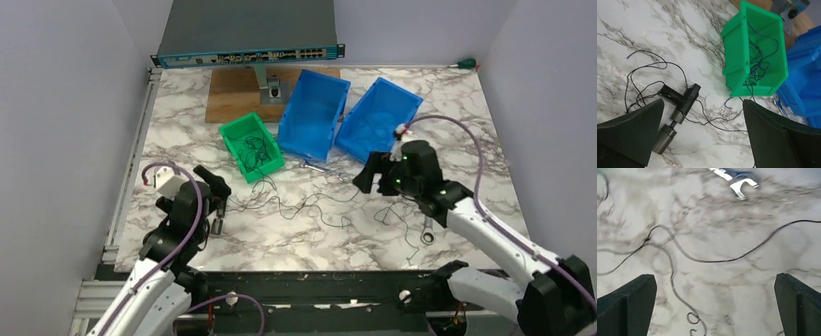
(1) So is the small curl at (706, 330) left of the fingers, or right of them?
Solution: left
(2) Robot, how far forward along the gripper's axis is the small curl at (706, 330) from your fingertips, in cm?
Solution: 2.5 cm
